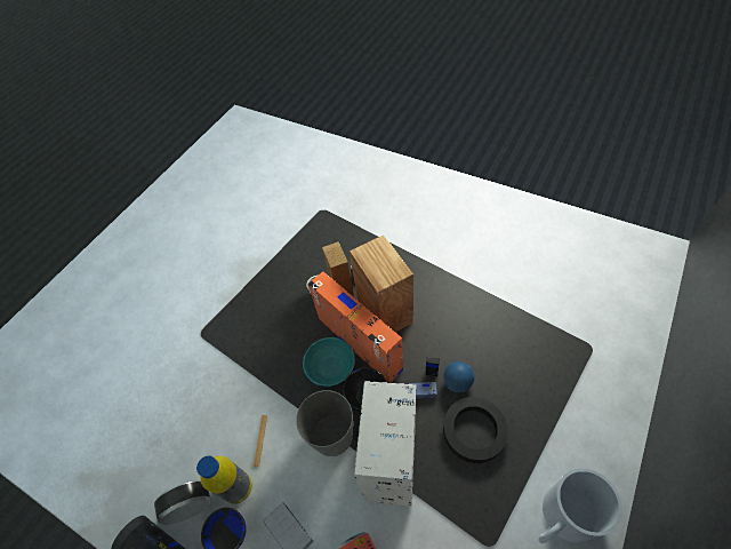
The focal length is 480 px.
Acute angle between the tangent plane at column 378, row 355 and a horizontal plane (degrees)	90
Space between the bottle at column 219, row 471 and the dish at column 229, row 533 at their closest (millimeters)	10
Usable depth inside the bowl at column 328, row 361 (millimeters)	30
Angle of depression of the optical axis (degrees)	55
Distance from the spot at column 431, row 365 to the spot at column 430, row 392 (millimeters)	52
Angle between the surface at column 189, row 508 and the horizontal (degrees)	89
